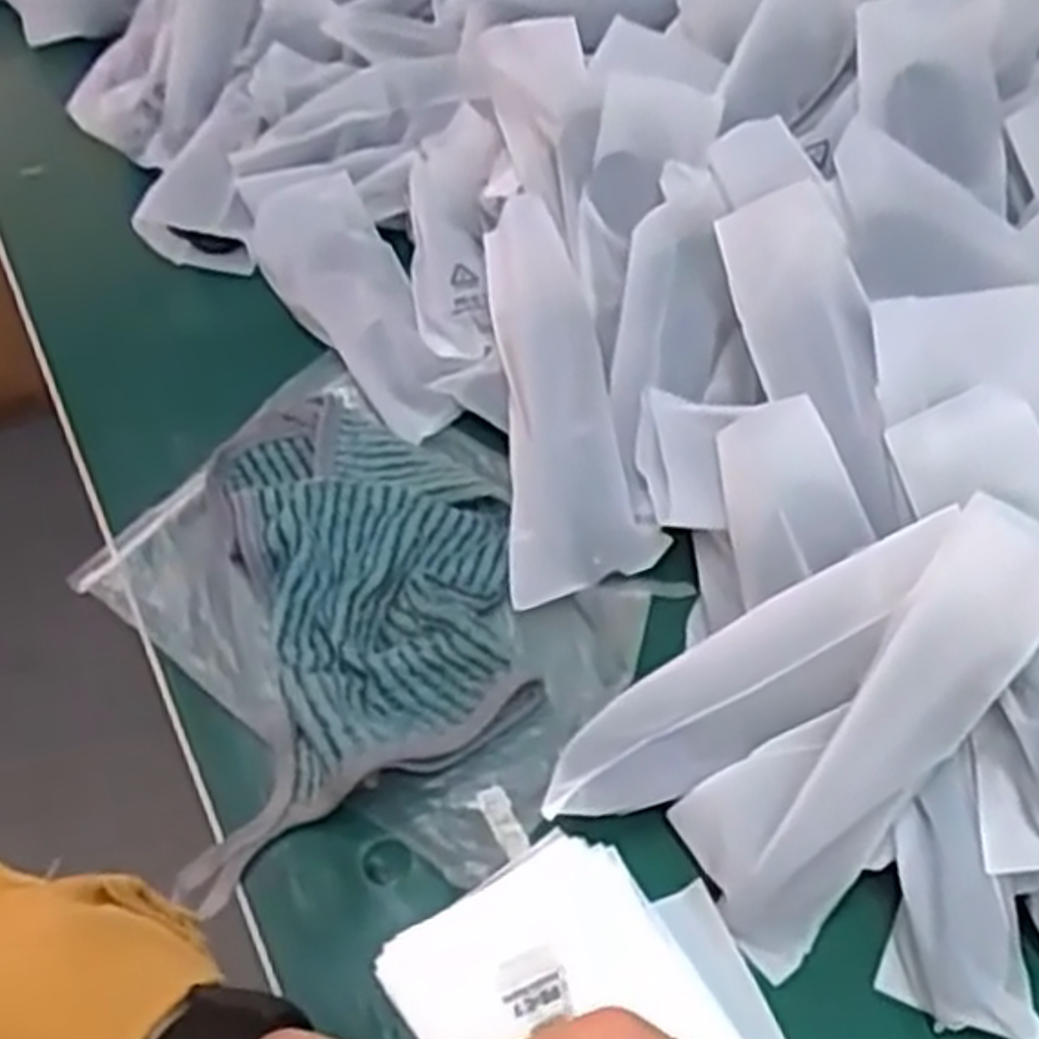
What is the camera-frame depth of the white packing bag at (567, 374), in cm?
48.0
